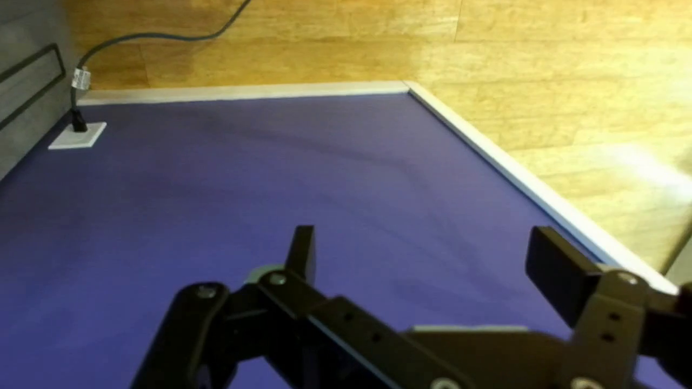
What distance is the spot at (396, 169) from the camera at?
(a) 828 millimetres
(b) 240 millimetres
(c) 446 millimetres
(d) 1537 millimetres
(a) 828 millimetres
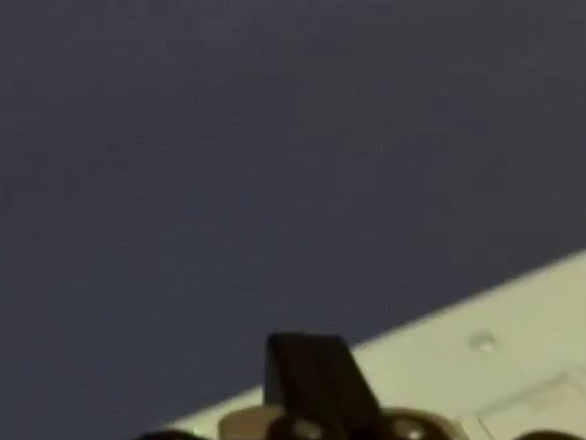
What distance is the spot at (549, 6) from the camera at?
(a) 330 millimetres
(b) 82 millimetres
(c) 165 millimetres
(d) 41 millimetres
(a) 330 millimetres
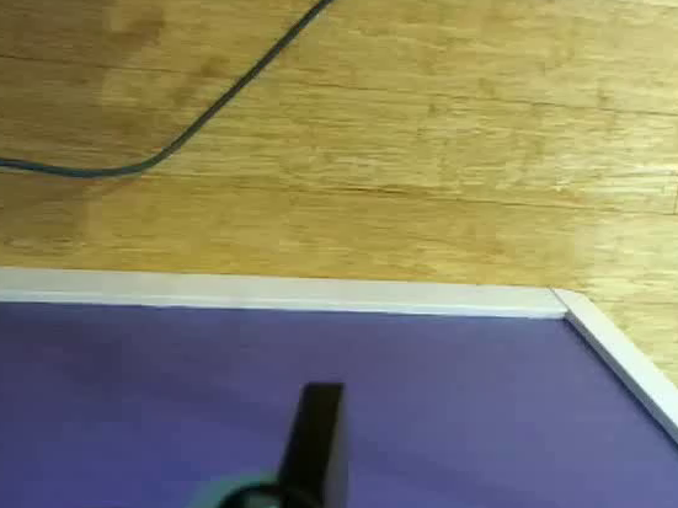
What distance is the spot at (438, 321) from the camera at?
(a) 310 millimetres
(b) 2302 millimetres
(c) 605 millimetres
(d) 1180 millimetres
(d) 1180 millimetres
